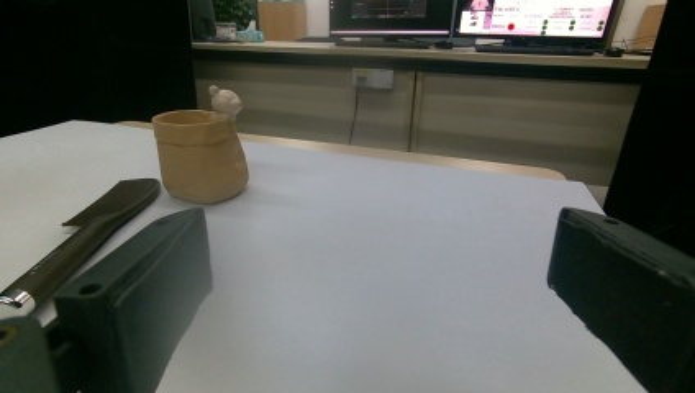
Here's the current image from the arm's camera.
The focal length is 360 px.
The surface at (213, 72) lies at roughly 170 centimeters from the camera.
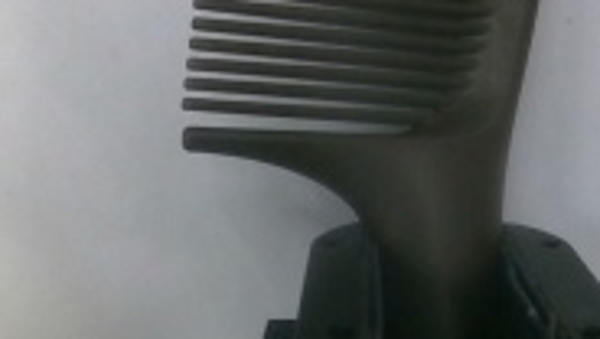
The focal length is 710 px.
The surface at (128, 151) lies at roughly 12 centimeters from the camera.
